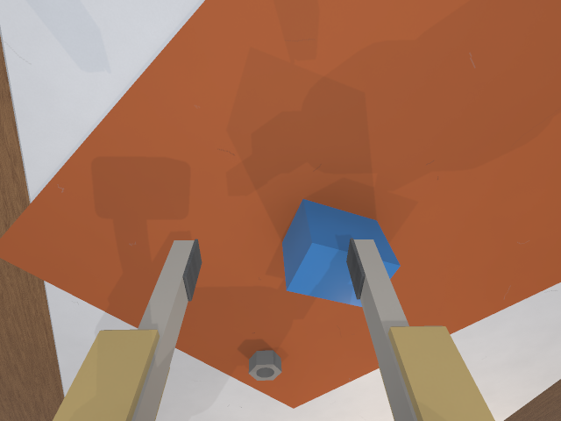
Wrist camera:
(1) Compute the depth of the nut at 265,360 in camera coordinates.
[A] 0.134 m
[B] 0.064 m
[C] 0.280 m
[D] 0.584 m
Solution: C
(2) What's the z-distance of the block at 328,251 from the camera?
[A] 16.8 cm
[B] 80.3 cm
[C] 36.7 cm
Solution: A
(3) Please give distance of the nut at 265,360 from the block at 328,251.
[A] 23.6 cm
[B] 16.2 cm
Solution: B
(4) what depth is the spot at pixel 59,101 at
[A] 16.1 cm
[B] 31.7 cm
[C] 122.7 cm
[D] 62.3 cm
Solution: A
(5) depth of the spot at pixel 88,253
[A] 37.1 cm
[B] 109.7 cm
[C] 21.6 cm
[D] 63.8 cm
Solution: C
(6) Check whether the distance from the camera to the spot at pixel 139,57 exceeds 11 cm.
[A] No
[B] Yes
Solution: B
